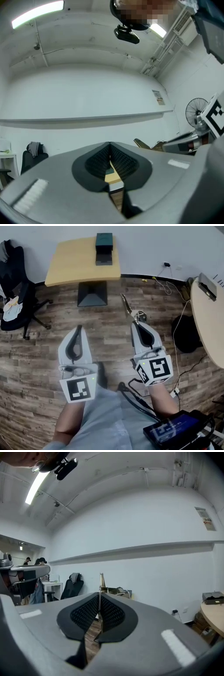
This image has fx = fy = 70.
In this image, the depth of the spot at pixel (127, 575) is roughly 3.8 ft.
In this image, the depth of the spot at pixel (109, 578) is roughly 4.2 ft.
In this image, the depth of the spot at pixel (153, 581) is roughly 3.3 ft.
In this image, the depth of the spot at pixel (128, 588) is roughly 3.7 ft.
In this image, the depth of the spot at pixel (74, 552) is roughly 4.9 ft.
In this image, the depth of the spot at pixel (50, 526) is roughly 7.0 ft.
